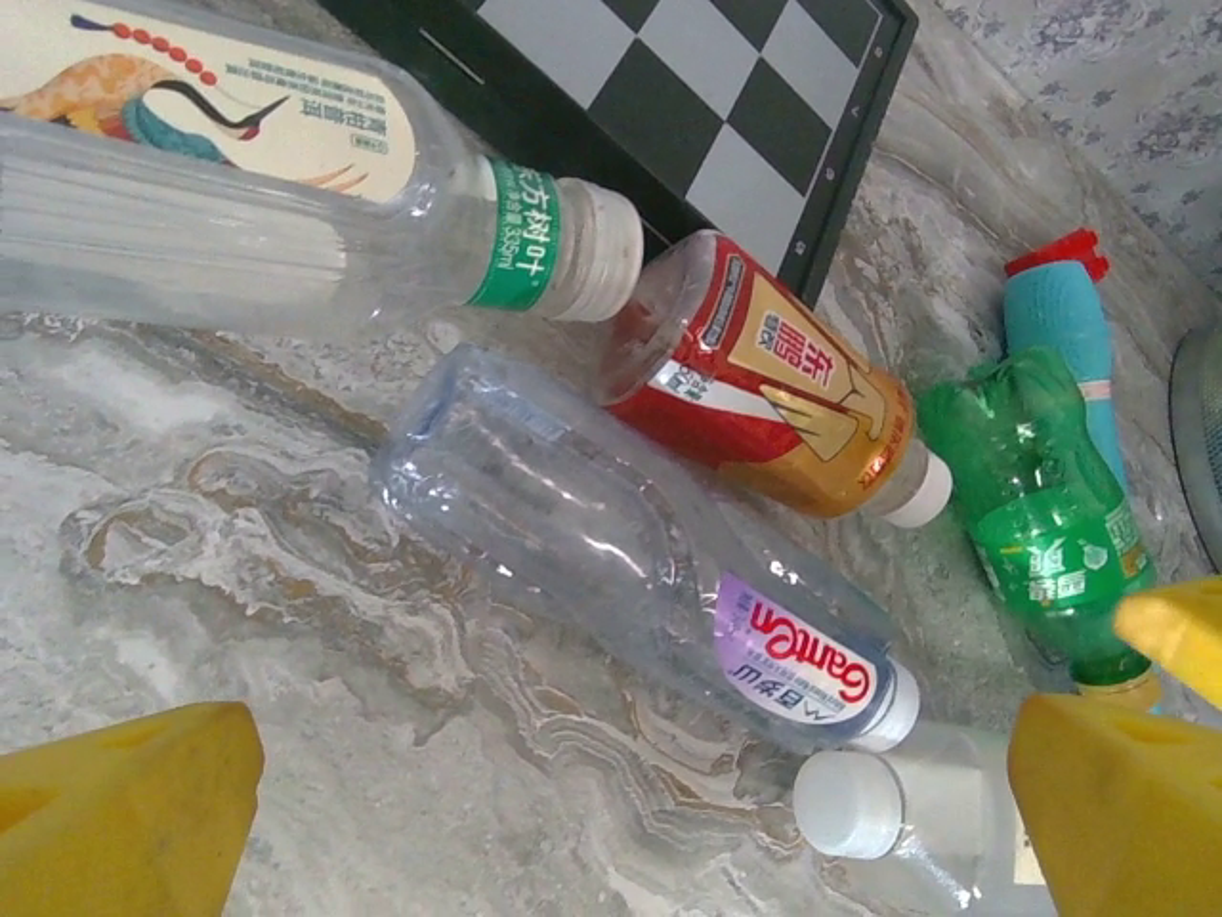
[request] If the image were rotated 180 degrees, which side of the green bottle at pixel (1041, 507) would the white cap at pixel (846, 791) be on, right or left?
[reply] Right
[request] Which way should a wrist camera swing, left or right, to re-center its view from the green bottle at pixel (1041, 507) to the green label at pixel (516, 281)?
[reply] Left
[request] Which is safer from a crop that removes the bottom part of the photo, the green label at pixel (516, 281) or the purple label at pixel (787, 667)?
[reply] The green label
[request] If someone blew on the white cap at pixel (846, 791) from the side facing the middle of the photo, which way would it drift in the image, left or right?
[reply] Right
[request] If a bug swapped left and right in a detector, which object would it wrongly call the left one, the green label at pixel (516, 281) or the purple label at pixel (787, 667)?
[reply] The purple label
